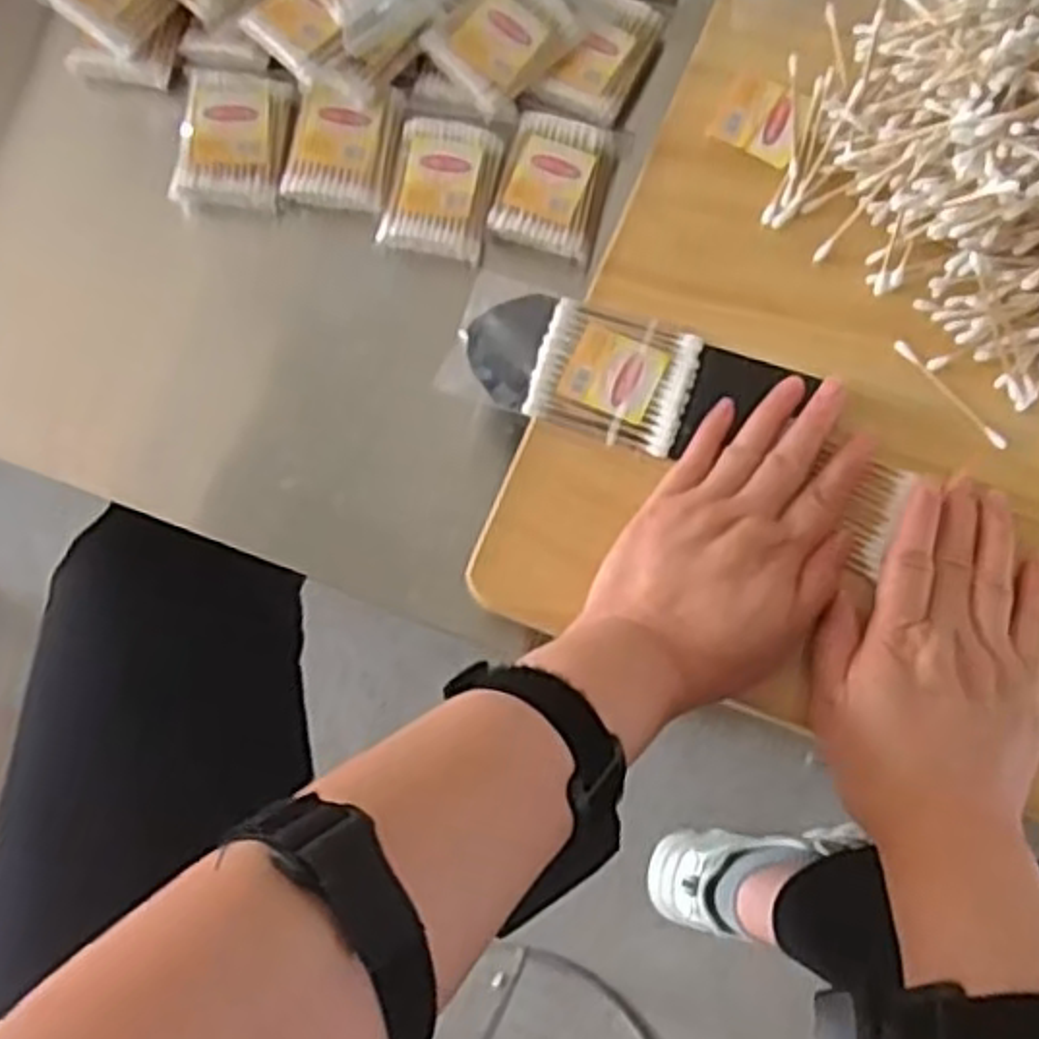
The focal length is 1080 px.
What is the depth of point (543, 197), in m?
0.59
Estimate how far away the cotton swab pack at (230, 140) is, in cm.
60.4
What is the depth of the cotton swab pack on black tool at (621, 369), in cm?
52.3
